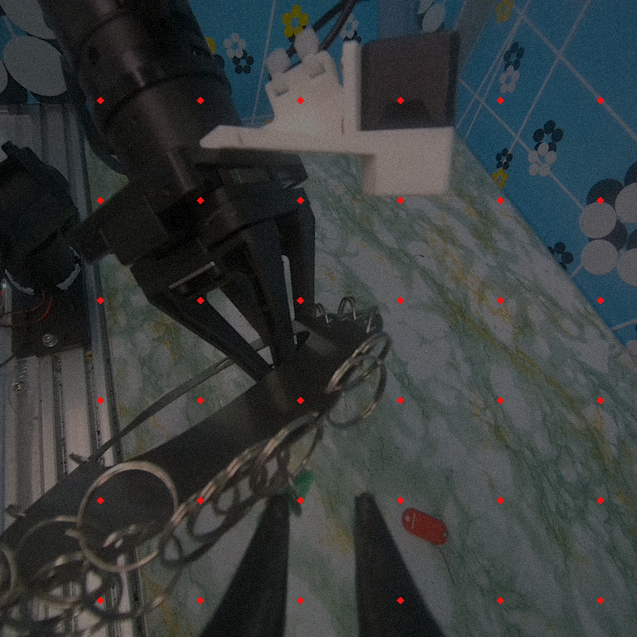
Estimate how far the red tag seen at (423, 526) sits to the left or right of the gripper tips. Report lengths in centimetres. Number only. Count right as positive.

10.9

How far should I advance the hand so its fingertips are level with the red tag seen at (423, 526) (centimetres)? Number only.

17.3

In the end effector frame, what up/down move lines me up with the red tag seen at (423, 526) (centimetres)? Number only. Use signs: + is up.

-26.8

